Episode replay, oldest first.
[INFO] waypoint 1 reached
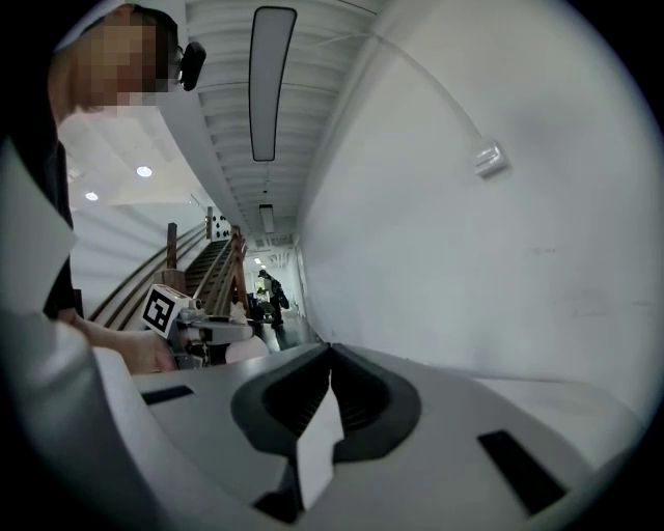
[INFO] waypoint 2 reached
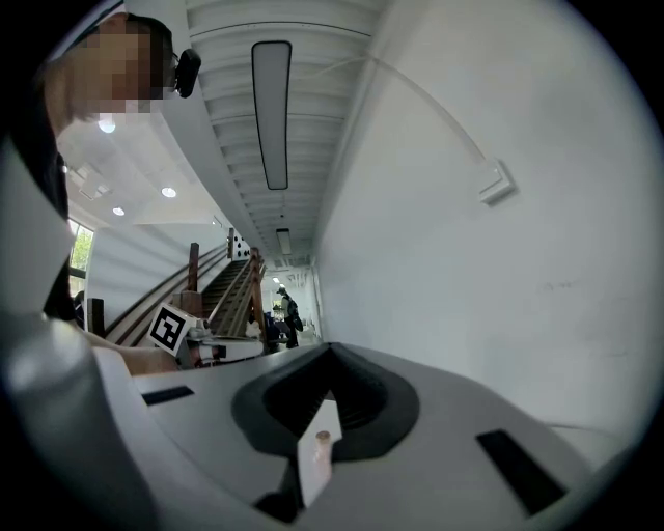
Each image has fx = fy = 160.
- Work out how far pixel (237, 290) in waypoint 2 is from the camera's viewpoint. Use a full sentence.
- The camera sees pixel (237, 290) in waypoint 2 at a depth of 2.28 metres.
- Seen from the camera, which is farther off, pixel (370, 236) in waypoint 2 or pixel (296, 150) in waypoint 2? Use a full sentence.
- Of pixel (370, 236) in waypoint 2 and pixel (296, 150) in waypoint 2, the more remote from the camera is pixel (296, 150) in waypoint 2.
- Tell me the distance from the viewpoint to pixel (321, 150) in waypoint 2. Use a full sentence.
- The distance between the lens and pixel (321, 150) in waypoint 2 is 1.45 metres.
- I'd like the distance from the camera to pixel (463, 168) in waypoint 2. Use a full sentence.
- As far as I can tell, pixel (463, 168) in waypoint 2 is 0.33 metres from the camera.
